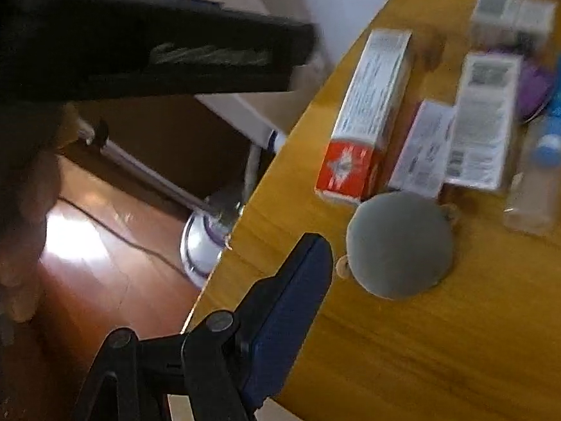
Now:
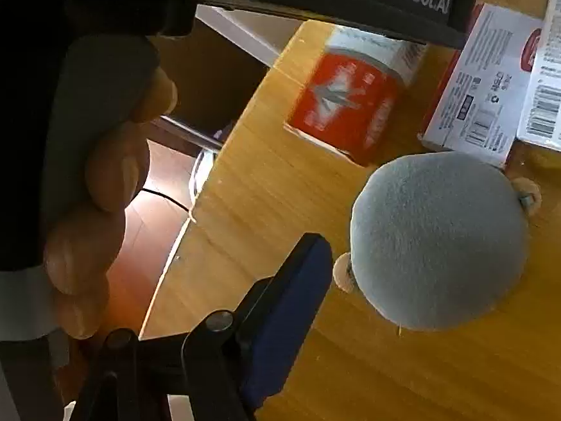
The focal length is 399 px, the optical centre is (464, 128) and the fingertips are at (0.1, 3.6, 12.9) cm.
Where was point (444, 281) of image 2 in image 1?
[402, 264]
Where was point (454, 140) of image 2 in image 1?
[407, 184]
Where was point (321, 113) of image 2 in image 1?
[337, 178]
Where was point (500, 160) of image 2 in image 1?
[434, 194]
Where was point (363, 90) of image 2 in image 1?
[360, 161]
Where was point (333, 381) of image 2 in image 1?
[332, 346]
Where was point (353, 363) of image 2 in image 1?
[346, 331]
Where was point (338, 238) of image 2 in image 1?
[337, 243]
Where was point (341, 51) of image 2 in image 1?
[343, 138]
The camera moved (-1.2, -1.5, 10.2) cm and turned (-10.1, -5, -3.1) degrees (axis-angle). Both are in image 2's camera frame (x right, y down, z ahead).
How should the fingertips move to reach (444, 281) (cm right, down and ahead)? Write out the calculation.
In image 1: (402, 264)
Lens distortion: small
Without the rotation = (402, 264) rotated by (10.1, 5, 3.1) degrees = (434, 186)
Disparity in y = 186 - 281 = -95 px
Pixels from centre = 186 - 128 = 58 px
Depth = (focal length * move down - pixels from centre * move ahead) / disparity = (399 * (-1.5) - 58 * 10.2) / (-95) = (-598.5 - 591.6) / (-95) = -1190.1 / (-95) = 12.5 cm
Right of the camera ≈ -0.7 cm
Down from the camera ≈ 5.1 cm
Offset = (right, down, depth) - fingertips = (-0.7, 5.1, 12.5) - (0.1, 3.6, 12.9) = (-0.8, 1.5, -0.4) cm
Between the fingers? maybe
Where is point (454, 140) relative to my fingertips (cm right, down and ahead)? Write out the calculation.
In image 1: (407, 184)
Lens distortion: small
Without the rotation = (407, 184) rotated by (10.1, 5, 3.1) degrees = (442, 111)
Disparity in y = 111 - 140 = -29 px
Pixels from centre = 111 - 128 = -17 px
Depth = (focal length * move down - pixels from centre * move ahead) / disparity = (399 * (-1.5) - (-17) * 10.2) / (-29) = (-598.5 - (-173.4)) / (-29) = -425.1 / (-29) = 14.7 cm
Right of the camera = (x - centre x) * depth / focal length = (454 - 464) * 14.7 / 399 = -0.4 cm
Down from the camera = (y - centre y) * depth / focal length = (140 - 128) * 14.7 / 399 = 0.4 cm
Offset = (right, down, depth) - fingertips = (-0.4, 0.4, 14.7) - (0.1, 3.6, 12.9) = (-0.5, -3.2, 1.8) cm
Between the fingers? no
